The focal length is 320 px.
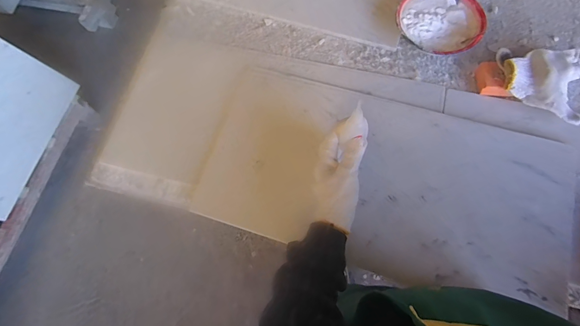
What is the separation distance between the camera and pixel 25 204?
51.46 inches

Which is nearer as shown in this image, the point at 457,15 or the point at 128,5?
the point at 457,15

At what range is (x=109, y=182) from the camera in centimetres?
62.4

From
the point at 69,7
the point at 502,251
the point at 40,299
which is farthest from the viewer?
the point at 69,7

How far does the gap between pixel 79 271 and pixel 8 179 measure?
443 mm

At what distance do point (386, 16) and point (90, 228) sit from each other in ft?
4.589

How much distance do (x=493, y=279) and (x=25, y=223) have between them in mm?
1565

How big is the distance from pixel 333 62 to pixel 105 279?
1265 millimetres

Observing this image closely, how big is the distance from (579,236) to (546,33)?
413 millimetres

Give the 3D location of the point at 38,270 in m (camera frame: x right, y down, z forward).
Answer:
(-1.023, 0.434, 1.377)

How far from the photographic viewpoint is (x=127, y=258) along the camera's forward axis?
1360mm

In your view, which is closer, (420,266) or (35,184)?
(420,266)

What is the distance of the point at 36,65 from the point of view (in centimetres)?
126.4

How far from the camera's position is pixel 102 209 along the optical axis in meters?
1.385

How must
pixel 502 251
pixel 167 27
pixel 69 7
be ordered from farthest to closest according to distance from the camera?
pixel 69 7, pixel 167 27, pixel 502 251

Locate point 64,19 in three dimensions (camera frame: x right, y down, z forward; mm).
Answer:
(-1145, -731, 1650)

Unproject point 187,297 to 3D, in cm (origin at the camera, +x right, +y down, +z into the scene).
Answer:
(-40.6, 53.1, 132.6)

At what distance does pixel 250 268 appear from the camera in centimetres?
130.5

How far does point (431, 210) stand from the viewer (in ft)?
1.749

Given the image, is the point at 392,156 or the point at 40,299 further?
the point at 40,299

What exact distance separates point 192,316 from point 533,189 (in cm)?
123.6

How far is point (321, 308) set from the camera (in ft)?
1.278

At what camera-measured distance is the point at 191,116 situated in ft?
2.212
